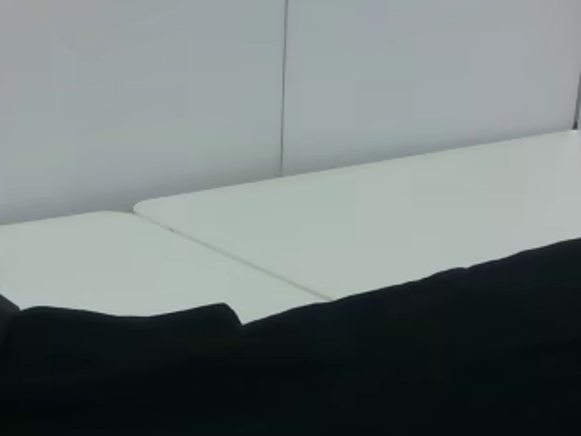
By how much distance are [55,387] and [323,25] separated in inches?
23.46

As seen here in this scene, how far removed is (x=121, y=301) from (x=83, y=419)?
0.19 metres

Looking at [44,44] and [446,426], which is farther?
[44,44]

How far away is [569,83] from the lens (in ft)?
4.09

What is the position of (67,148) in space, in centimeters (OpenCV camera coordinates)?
(-19.0, -6.0, 89.8)

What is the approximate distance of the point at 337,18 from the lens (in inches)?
40.74

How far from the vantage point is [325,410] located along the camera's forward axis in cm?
52.8

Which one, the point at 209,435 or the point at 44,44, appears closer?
the point at 209,435

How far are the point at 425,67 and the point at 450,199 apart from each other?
0.686 ft

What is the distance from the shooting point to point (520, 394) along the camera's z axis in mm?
561

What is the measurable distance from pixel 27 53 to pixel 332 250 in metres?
0.30

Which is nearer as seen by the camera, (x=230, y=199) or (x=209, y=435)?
(x=209, y=435)

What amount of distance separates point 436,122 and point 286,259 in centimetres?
41.8

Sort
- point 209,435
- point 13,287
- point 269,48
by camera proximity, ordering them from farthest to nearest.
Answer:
point 269,48 → point 13,287 → point 209,435

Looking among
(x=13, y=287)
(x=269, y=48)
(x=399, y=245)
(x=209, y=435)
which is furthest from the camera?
(x=269, y=48)

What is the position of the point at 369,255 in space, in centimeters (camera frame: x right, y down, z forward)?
(5.8, 2.8, 79.1)

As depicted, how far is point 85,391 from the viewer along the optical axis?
1.701ft

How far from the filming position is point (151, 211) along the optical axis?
89.5cm

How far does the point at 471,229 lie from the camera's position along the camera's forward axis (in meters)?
0.87

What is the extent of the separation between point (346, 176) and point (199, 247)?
0.28m

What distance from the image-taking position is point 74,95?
890mm

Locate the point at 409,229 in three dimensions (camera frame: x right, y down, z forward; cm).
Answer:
(9.6, 0.9, 86.7)

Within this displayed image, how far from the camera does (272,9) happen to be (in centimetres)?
98.8
